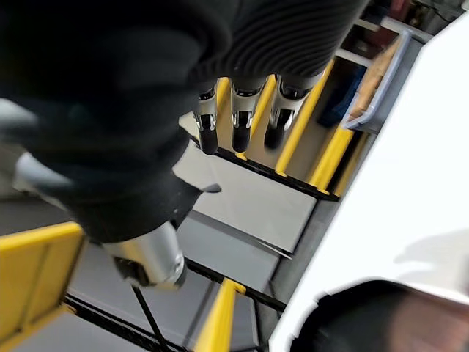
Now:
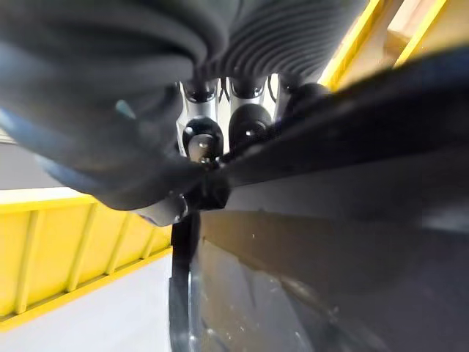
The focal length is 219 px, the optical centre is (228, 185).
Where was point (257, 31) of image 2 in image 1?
on the gripper
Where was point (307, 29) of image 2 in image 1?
on the gripper
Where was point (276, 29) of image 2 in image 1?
on the gripper
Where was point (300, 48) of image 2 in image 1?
on the gripper
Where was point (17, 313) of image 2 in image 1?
out of view
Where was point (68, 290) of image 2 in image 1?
out of view
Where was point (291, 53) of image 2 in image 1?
on the gripper
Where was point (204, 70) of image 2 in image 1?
on the gripper
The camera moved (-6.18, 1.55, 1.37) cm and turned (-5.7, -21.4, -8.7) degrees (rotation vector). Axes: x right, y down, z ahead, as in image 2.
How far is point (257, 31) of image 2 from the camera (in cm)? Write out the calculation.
In image 1: it moves with the camera, so can't triangulate
Depth ≈ 5.9 cm
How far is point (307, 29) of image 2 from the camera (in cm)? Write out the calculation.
In image 1: it moves with the camera, so can't triangulate
Depth ≈ 5.9 cm
